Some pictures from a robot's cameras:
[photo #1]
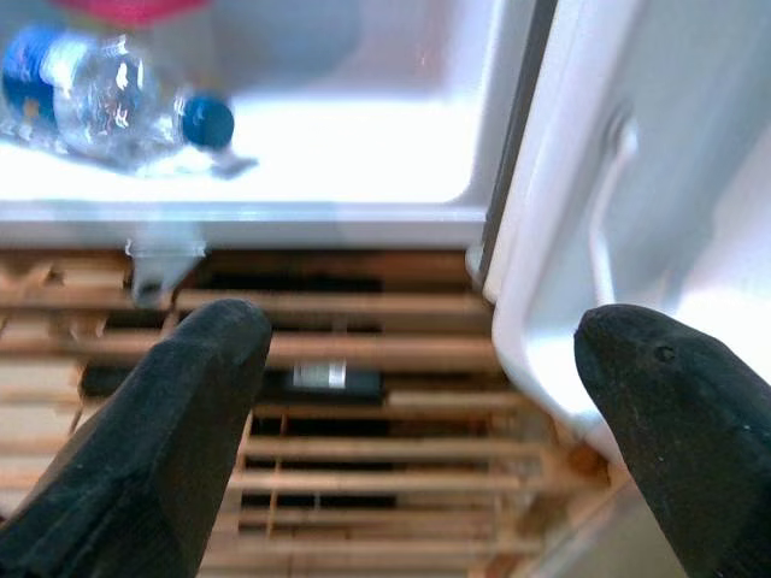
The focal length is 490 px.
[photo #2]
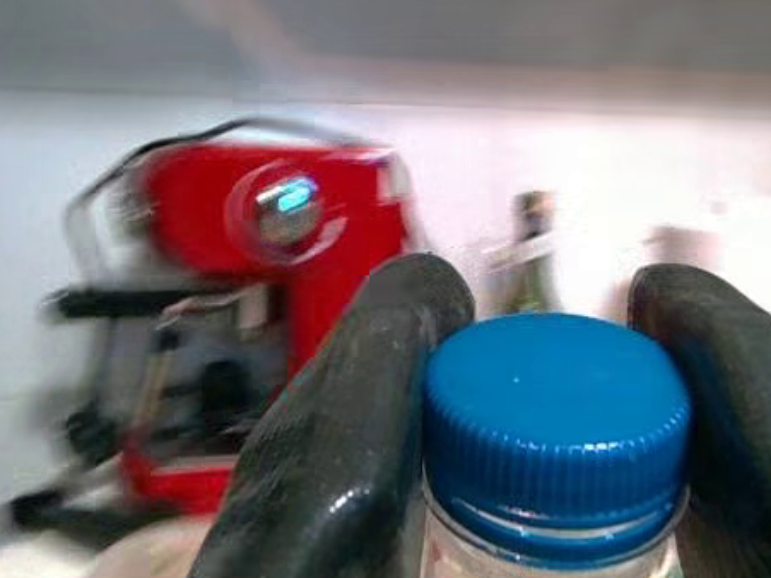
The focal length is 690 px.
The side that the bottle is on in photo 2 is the right.
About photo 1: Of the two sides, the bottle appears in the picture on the left.
